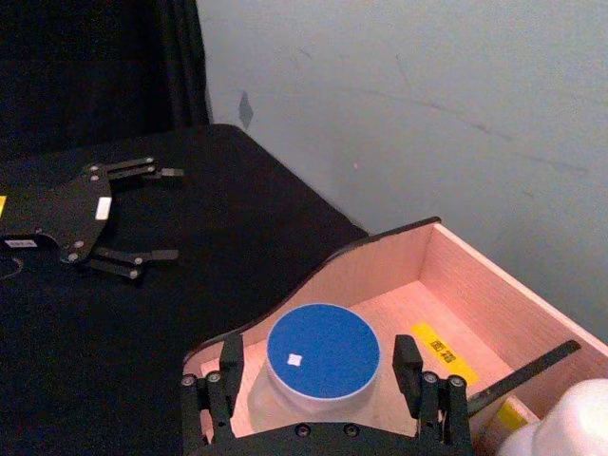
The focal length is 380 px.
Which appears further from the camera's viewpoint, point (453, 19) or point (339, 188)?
point (339, 188)

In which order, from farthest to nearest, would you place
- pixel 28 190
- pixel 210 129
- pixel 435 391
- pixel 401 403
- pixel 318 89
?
1. pixel 210 129
2. pixel 318 89
3. pixel 28 190
4. pixel 401 403
5. pixel 435 391

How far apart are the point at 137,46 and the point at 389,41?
620mm

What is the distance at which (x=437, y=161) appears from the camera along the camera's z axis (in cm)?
34.6

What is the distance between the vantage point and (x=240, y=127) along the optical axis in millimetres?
765

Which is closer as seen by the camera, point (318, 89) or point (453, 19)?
point (453, 19)

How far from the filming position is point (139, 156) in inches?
25.94

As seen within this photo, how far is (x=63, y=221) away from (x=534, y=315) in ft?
1.010

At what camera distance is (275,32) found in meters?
0.530

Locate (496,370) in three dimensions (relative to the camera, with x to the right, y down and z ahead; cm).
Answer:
(11.8, 8.7, 22.6)

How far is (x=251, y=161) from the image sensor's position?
642 mm

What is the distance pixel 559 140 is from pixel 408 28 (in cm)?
16.2

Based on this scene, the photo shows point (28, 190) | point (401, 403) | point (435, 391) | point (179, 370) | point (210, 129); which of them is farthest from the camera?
point (210, 129)

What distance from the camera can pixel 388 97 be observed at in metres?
0.376

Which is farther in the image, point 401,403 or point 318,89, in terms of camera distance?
point 318,89

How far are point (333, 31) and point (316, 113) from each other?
109 mm

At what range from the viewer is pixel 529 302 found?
205 millimetres

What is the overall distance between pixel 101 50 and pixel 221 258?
57.4 centimetres

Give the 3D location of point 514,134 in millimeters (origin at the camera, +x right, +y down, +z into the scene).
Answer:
(157, -69, 274)

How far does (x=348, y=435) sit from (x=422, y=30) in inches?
12.69

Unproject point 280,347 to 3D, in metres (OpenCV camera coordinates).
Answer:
(-0.008, 0.048, 0.150)

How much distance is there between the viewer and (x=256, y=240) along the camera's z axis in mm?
466

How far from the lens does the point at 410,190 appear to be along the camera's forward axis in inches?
15.28
